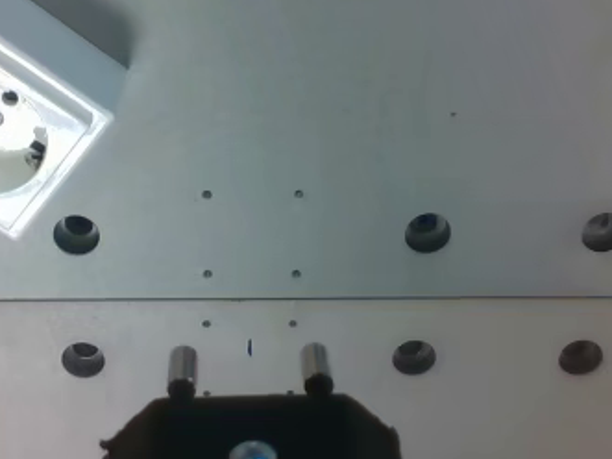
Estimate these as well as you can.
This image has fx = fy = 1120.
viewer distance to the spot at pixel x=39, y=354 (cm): 46.4
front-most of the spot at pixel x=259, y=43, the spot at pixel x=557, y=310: spot at pixel x=259, y=43
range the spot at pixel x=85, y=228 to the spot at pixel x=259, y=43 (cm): 9.9
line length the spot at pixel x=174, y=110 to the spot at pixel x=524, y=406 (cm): 19.8
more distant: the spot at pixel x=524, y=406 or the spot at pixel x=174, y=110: spot at pixel x=524, y=406
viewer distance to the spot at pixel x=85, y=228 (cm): 43.8
